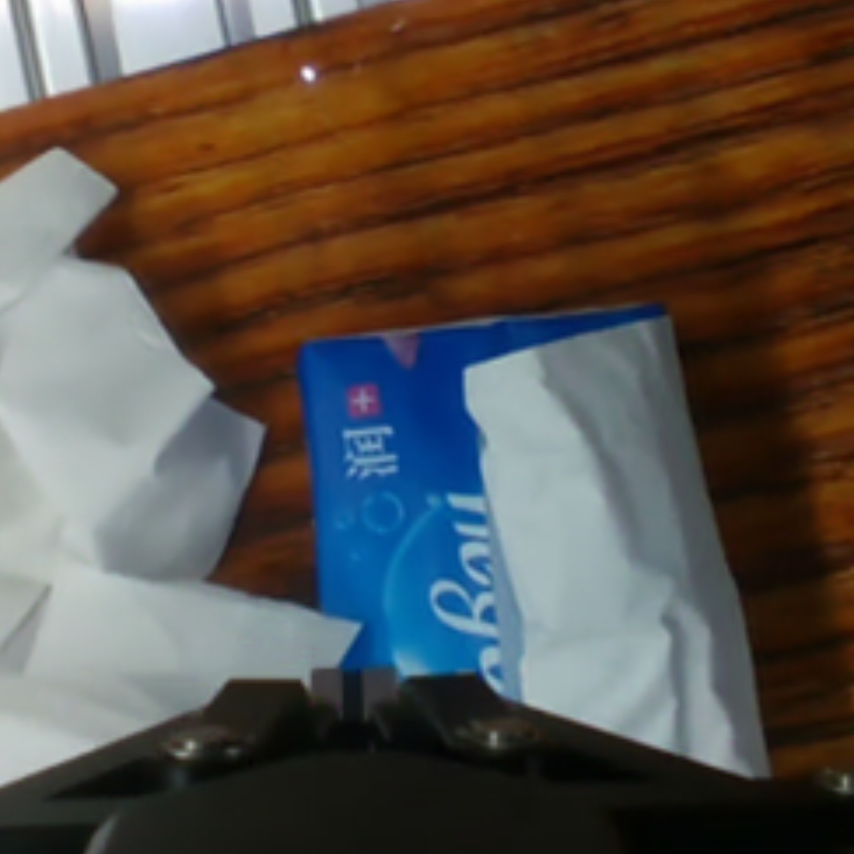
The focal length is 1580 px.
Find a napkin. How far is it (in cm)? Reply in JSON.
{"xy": [600, 509], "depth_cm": 36.3}
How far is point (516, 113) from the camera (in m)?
0.445
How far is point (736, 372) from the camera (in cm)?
43.7
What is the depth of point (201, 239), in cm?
44.3
